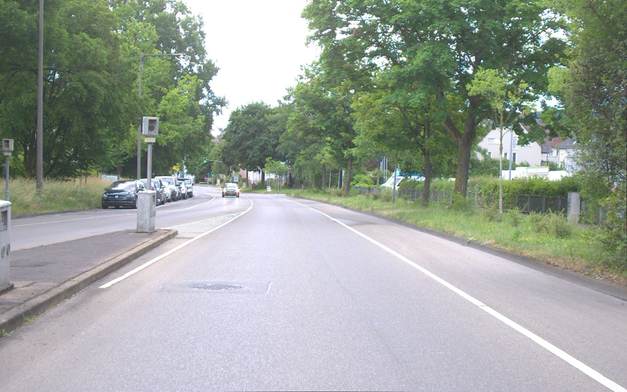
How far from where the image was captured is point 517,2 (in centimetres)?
3743

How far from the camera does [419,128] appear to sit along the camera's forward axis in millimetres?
50976

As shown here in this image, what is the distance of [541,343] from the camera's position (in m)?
10.5

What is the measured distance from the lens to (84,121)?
6547 cm

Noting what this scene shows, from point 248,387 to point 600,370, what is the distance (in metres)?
2.96

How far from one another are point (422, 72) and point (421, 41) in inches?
184

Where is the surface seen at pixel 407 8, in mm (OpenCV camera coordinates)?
(3528, -6715, 41292)

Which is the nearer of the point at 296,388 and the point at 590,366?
the point at 296,388

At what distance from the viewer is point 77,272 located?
15475mm

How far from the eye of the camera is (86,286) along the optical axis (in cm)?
1428

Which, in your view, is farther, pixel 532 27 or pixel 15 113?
pixel 15 113

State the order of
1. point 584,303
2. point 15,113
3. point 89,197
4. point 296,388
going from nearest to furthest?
point 296,388 → point 584,303 → point 89,197 → point 15,113

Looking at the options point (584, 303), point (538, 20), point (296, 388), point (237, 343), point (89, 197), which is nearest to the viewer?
point (296, 388)

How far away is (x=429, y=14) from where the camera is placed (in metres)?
38.3

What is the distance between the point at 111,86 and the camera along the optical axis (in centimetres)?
6524

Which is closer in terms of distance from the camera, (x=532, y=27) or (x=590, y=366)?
(x=590, y=366)

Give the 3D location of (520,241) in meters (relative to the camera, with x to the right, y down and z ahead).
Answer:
(4.20, 0.99, 22.46)

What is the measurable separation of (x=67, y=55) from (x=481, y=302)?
1671 inches

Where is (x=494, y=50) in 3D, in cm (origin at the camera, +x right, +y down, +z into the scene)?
(657, -504, 4014)

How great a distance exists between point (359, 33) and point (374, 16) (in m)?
4.35

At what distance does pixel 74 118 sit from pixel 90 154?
2996mm

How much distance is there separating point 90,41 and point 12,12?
801 cm

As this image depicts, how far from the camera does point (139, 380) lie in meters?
8.29
